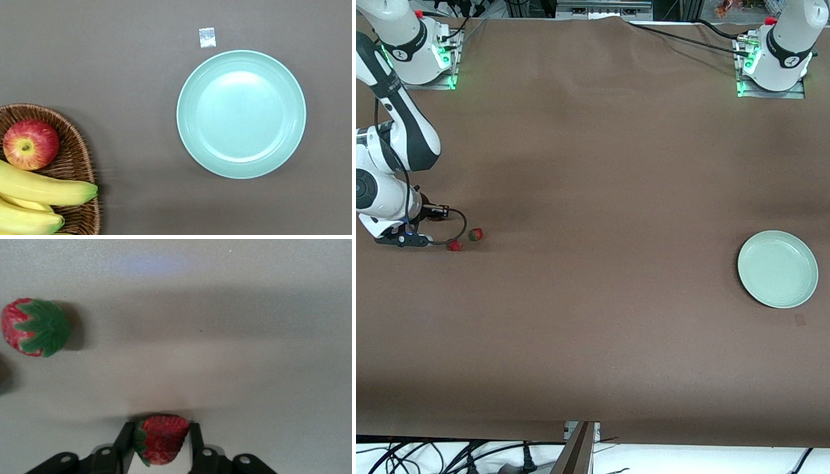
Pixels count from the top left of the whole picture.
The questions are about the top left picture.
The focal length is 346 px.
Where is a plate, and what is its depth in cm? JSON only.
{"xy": [242, 113], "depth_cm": 54.2}
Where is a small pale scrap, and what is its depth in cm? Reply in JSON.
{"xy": [207, 36], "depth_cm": 54.1}
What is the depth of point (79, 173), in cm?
54.0
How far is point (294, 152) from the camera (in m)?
0.553
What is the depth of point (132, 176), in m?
0.559
